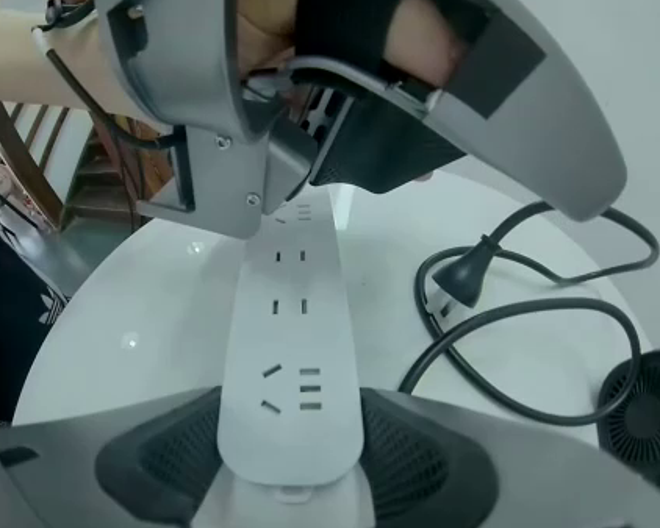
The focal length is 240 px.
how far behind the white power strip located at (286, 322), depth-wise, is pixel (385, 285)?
44mm

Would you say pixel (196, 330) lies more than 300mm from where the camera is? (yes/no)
no

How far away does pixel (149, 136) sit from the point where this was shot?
661mm

